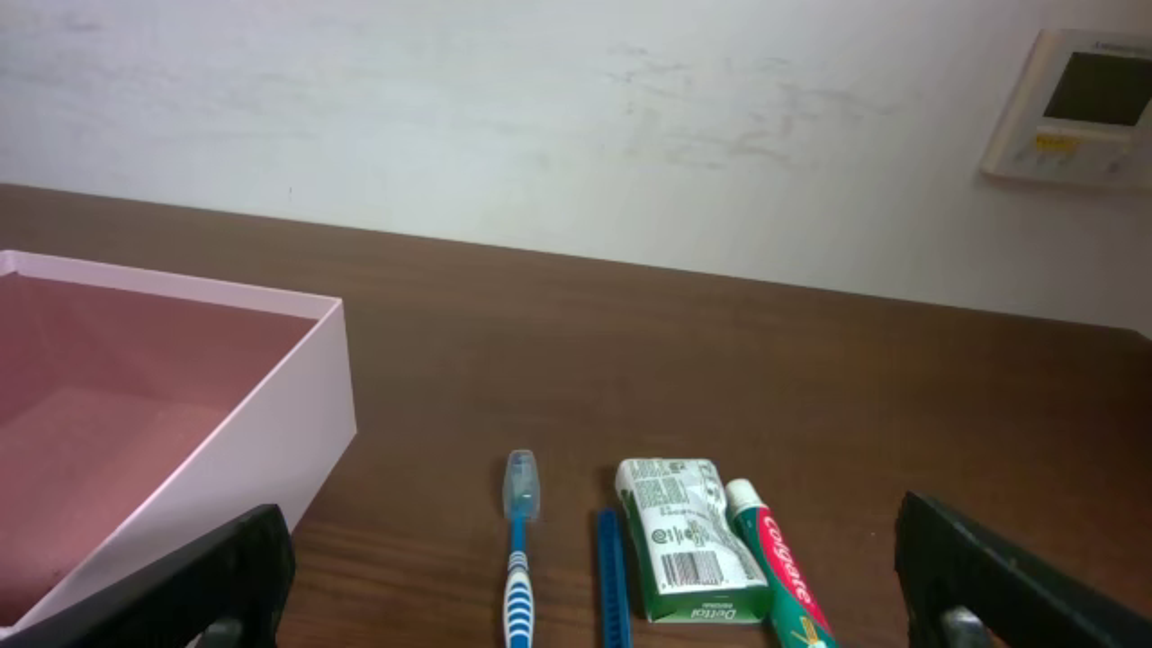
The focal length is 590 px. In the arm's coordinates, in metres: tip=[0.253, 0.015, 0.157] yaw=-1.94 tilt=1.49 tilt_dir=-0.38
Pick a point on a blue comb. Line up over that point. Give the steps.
Blue comb: at (609, 548)
Spot straight below the gripper: below the image
Error right in the image ~ 0.035 m
Error up in the image ~ 0.131 m
Image right, in the arm's axes = (cos(yaw), sin(yaw)) = (cos(-1.94), sin(-1.94)) = (-0.361, -0.933)
Image up, in the arm's axes = (-sin(yaw), cos(yaw)) = (0.933, -0.361)
Move = error right * image right + error up * image up = 0.035 * (-0.361, -0.933) + 0.131 * (0.933, -0.361) = (0.110, -0.080) m
New position = tip + move = (0.253, 0.015) + (0.110, -0.080) = (0.363, -0.065) m
Length of the move = sqrt(0.110**2 + (-0.080)**2) = 0.136 m
Lined up already (within 0.02 m)? 0.136 >= 0.02, so no
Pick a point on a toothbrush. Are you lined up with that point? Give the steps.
Toothbrush: at (522, 485)
Spot straight below the gripper: below the image
Error right in the image ~ -0.011 m
Error up in the image ~ 0.158 m
Image right, in the arm's axes = (cos(yaw), sin(yaw)) = (cos(-1.94), sin(-1.94)) = (-0.361, -0.933)
Image up, in the arm's axes = (-sin(yaw), cos(yaw)) = (0.933, -0.361)
Move = error right * image right + error up * image up = -0.011 * (-0.361, -0.933) + 0.158 * (0.933, -0.361) = (0.151, -0.047) m
New position = tip + move = (0.253, 0.015) + (0.151, -0.047) = (0.404, -0.032) m
Length of the move = sqrt(0.151**2 + (-0.047)**2) = 0.158 m
Lined up (within 0.02 m)? 0.158 >= 0.02, so no
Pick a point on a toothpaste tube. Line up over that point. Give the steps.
Toothpaste tube: at (798, 618)
Spot straight below the gripper: below the image
Error right in the image ~ 0.115 m
Error up in the image ~ 0.093 m
Image right, in the arm's axes = (cos(yaw), sin(yaw)) = (cos(-1.94), sin(-1.94)) = (-0.361, -0.933)
Image up, in the arm's axes = (-sin(yaw), cos(yaw)) = (0.933, -0.361)
Move = error right * image right + error up * image up = 0.115 * (-0.361, -0.933) + 0.093 * (0.933, -0.361) = (0.045, -0.141) m
New position = tip + move = (0.253, 0.015) + (0.045, -0.141) = (0.298, -0.126) m
Length of the move = sqrt(0.045**2 + (-0.141)**2) = 0.148 m
Lined up already (within 0.02 m)? 0.148 >= 0.02, so no
